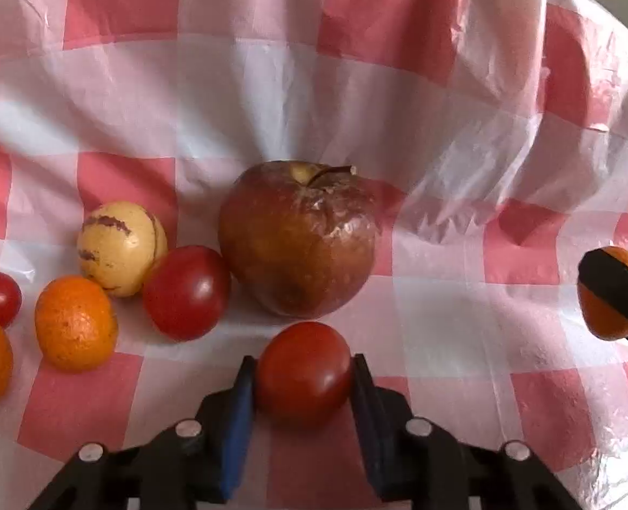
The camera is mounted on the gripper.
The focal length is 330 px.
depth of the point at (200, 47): 10.6 cm
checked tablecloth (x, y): (253, 92)
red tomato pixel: (305, 369)
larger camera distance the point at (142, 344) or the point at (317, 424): The point at (142, 344)
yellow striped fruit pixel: (121, 247)
